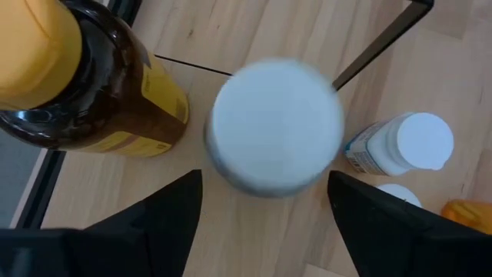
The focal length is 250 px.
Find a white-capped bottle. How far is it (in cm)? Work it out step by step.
Position in the image: (277, 126)
Edges: (249, 193), (301, 63)
Apparent size = √((301 - 249)² + (193 - 63)²) = 140 px
Actual size ≈ 5.3 cm
Distance = focal length · actual size / apparent size = 250 · 5.3 / 140 = 9.5 cm
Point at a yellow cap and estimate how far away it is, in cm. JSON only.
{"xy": [37, 52], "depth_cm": 7.8}
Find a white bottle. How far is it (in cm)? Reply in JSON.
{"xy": [399, 146], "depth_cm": 16.8}
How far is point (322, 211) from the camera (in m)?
0.245
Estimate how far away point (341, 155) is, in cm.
25.2
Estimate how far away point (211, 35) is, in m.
0.265
